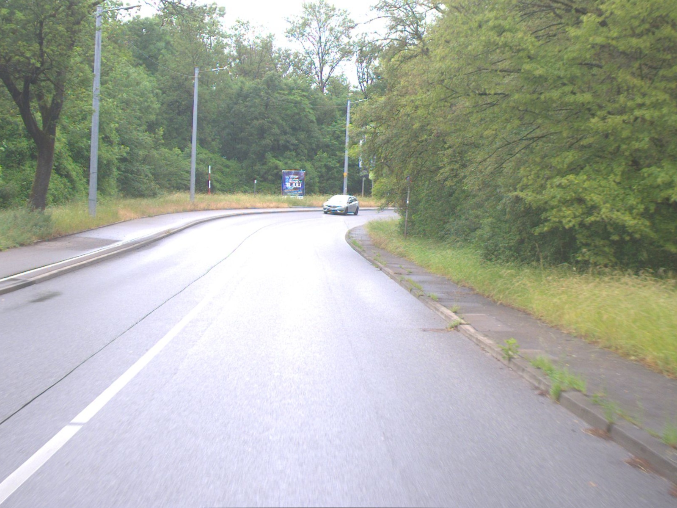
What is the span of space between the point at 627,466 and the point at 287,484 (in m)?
2.42

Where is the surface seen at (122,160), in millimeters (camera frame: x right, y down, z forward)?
(-11166, -4808, 74890)

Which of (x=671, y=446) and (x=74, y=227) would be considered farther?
(x=74, y=227)

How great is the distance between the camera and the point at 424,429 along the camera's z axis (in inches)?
433

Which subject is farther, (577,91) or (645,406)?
(577,91)

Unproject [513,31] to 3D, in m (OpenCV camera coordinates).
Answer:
(3.13, -3.97, 26.08)

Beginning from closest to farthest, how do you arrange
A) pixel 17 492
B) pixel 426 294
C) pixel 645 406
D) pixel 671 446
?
pixel 17 492 < pixel 671 446 < pixel 645 406 < pixel 426 294

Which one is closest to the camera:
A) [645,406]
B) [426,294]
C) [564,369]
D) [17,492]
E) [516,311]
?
[17,492]

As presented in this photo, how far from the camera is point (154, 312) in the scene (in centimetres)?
2205

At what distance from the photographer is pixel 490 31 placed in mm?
25741

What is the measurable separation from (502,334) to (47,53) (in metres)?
27.5

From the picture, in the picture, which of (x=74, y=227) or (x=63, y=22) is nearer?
(x=63, y=22)

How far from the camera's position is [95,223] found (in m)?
54.6

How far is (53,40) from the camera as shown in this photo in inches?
1735

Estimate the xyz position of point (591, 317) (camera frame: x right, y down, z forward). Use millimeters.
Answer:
(3321, 826, 19110)

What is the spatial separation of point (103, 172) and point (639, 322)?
4685 cm

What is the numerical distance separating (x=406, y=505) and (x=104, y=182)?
53.8m

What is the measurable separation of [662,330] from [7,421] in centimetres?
729

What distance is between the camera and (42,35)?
4377 centimetres

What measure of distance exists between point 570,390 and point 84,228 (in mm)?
40771

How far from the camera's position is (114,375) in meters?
14.0

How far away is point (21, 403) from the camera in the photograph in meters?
11.8

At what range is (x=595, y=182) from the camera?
24.1 m
